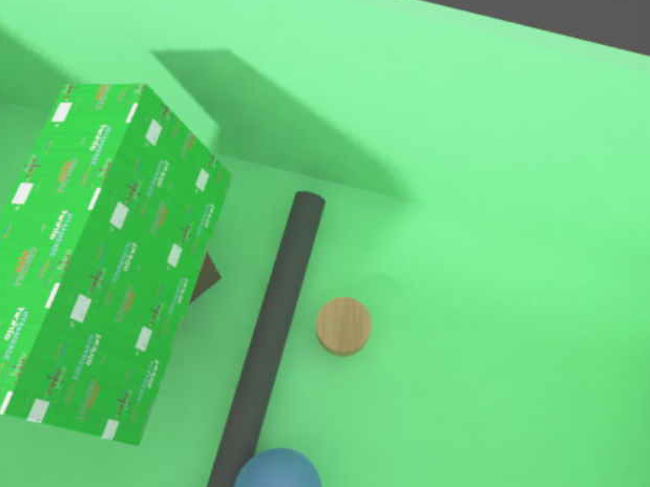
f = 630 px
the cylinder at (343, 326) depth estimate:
45.7 centimeters
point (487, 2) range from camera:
146.2 centimeters
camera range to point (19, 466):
44.8 centimeters
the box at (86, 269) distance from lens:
31.9 centimeters
